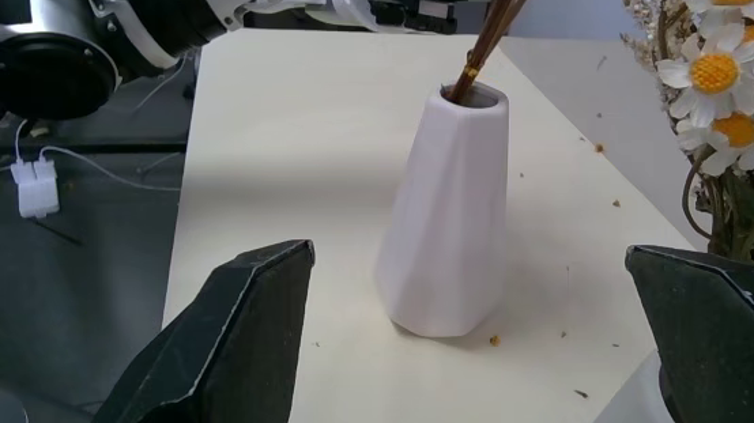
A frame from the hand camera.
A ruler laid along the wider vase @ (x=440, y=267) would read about 14.3 centimeters.
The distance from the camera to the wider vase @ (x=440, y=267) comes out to 29.6 centimeters.
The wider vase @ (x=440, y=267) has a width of 6.2 centimeters.
